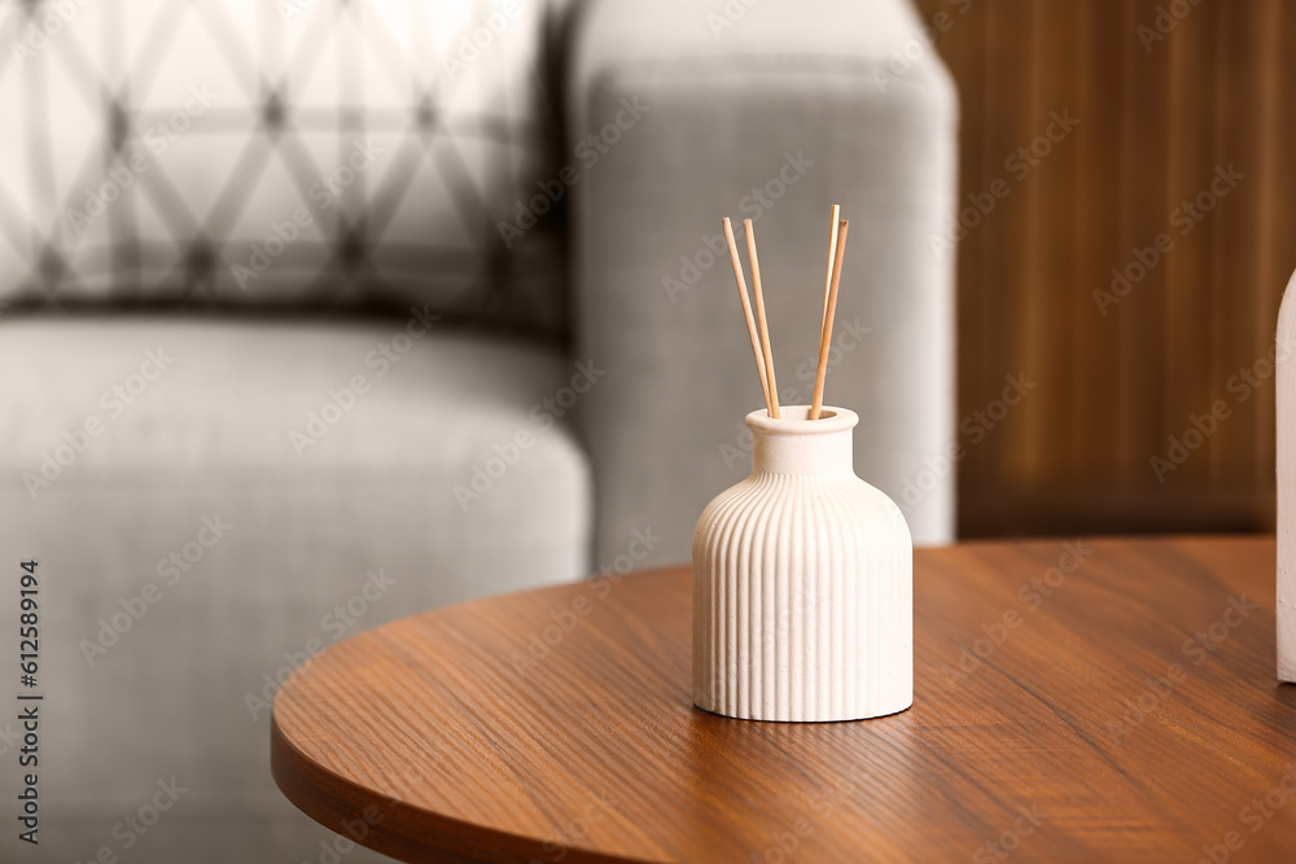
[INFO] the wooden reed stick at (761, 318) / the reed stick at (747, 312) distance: 16 millimeters
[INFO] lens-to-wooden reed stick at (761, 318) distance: 860 millimeters
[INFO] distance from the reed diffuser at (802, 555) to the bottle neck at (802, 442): 44 millimeters
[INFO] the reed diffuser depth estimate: 806 millimeters
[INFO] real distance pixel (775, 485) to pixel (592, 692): 108 millimeters
